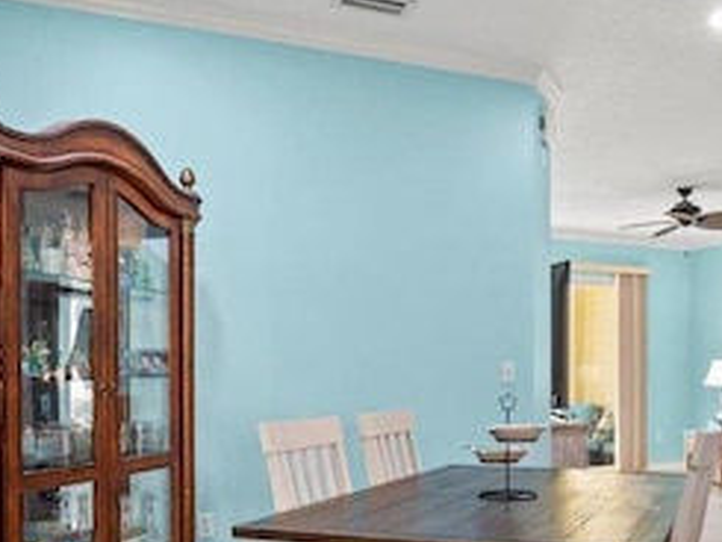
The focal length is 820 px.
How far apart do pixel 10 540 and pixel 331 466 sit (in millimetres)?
959

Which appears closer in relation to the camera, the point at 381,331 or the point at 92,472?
the point at 92,472

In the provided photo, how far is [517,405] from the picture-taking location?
13.7 ft

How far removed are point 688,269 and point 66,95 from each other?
7.80m

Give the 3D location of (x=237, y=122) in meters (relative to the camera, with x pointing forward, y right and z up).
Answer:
(3.91, -0.52, 0.62)

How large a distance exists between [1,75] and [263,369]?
154cm

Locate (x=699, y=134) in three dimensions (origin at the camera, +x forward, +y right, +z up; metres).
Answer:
(5.40, 2.25, 0.89)

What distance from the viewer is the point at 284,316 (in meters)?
3.85

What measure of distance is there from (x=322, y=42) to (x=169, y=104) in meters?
0.77

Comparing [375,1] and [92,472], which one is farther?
[375,1]

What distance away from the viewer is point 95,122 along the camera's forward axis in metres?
2.88

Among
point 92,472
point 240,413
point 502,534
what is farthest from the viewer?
point 240,413

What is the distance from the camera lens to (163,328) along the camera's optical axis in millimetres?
3253

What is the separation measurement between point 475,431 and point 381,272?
95 centimetres

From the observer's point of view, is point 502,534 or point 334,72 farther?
point 334,72

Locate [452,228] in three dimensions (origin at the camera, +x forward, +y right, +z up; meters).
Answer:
(4.21, 0.48, 0.19)

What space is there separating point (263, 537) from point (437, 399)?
2315 mm

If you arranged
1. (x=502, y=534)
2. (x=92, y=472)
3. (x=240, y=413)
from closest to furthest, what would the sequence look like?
(x=502, y=534) < (x=92, y=472) < (x=240, y=413)

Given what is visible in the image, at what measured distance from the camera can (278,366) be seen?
381 cm

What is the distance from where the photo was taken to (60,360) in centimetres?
280

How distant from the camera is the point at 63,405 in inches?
110

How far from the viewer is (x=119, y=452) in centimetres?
288

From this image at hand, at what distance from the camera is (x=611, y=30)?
392 cm
